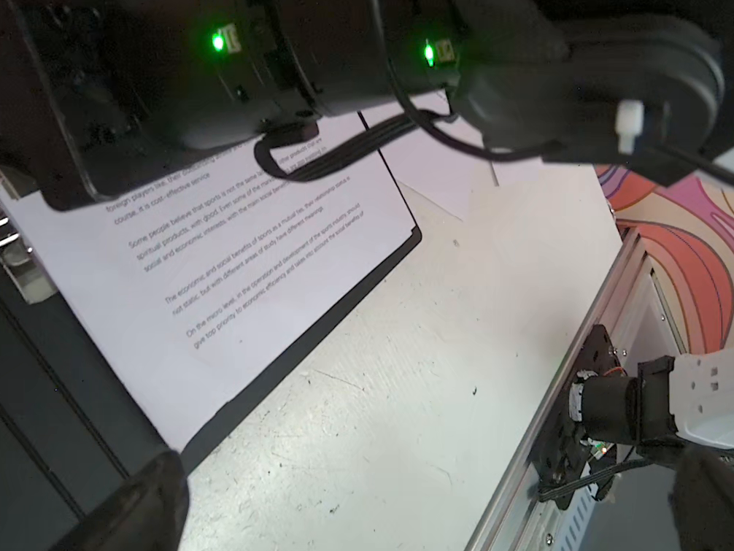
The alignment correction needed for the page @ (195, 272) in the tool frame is 13.1 centimeters to the left and 7.3 centimeters down.
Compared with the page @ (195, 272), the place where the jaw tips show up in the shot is lower.
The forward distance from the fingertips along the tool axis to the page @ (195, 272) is 17.8 centimeters.
